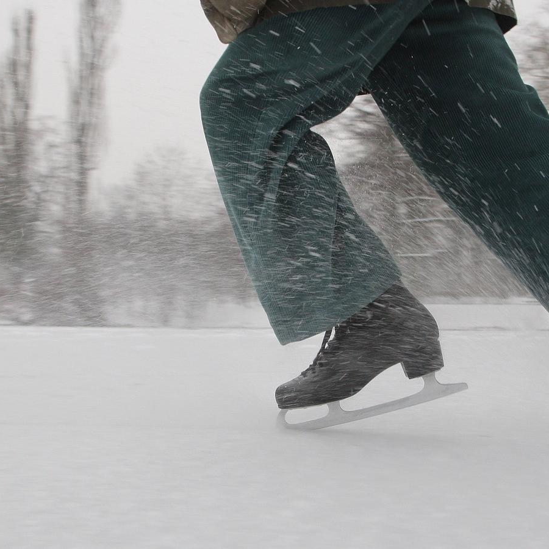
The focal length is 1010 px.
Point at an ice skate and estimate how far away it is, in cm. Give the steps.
Position in the image: (369, 358)
Edges: (279, 413), (435, 323)
Size in the image = √((435 - 279)² + (413 - 323)²) = 180 px
True size ≈ 27.8 cm
Depth = focal length × true size / size in the image = 1010 × 27.8 / 180 = 156.0 cm
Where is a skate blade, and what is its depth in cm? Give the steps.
Position in the image: (377, 409)
Edges: (280, 425), (465, 384)
Size in the image = √((465 - 280)² + (425 - 384)²) = 189 px
True size ≈ 29.7 cm
Depth = focal length × true size / size in the image = 1010 × 29.7 / 189 = 158.7 cm
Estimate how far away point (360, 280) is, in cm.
148.4
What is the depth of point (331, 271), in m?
1.471
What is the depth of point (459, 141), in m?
1.487
